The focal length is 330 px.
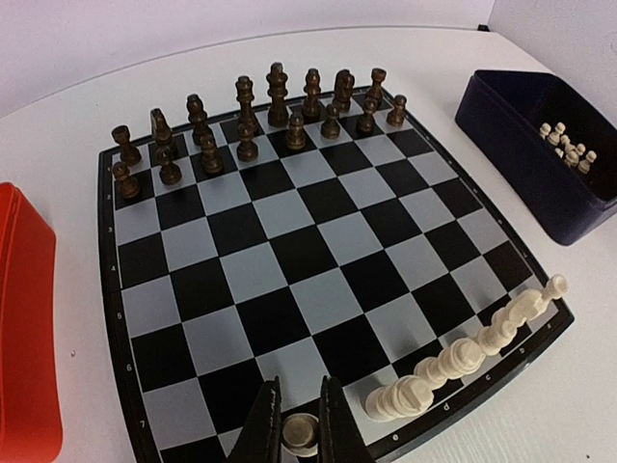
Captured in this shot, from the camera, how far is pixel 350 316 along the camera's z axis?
0.563ft

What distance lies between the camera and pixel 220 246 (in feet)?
0.640

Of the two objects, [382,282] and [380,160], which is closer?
[382,282]

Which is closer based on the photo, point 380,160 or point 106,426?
point 106,426

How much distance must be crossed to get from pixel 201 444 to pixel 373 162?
21.6cm

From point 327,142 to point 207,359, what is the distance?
18.0cm

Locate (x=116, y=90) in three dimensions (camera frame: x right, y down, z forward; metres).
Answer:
(-0.224, -0.166, 0.335)

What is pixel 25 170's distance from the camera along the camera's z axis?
10.07 inches

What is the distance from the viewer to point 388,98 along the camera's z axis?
299 mm

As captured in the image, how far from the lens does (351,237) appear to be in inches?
7.94

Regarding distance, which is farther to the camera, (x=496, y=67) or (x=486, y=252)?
(x=496, y=67)

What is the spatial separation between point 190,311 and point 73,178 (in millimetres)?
187

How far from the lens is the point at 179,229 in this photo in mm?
201

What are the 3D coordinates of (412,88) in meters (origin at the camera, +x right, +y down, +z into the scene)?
(0.131, -0.161, 0.345)

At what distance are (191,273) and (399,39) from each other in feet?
1.513

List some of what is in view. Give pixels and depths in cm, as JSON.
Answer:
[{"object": "board", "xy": [290, 245], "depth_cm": 19.7}, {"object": "blue tray", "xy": [517, 136], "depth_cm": 23.6}, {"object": "orange tray", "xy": [25, 318], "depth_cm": 14.2}]

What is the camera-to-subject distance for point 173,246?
19.4cm

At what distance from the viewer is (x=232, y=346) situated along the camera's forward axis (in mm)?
160
